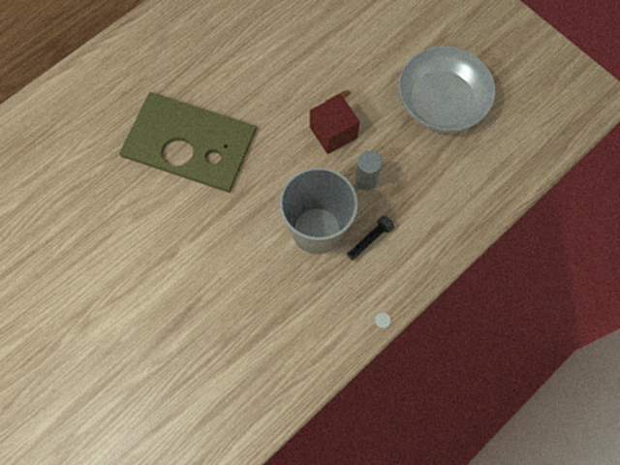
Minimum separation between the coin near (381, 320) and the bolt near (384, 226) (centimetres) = 7.1 cm
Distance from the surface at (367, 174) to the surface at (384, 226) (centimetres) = 6.7 cm
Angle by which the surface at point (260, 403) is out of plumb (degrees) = 90 degrees
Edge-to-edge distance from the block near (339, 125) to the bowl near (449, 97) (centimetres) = 6.6 cm
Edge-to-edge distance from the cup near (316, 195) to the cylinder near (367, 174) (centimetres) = 4.0 cm
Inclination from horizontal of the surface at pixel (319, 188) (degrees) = 82 degrees
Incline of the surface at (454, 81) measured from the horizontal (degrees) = 0 degrees
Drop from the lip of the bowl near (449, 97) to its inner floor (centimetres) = 2.6 cm
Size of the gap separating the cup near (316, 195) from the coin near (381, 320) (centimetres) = 9.6 cm
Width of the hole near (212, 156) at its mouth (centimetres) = 2.1 cm
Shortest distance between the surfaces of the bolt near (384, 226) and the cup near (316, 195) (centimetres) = 1.6 cm
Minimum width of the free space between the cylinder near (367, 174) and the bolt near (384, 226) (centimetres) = 4.0 cm
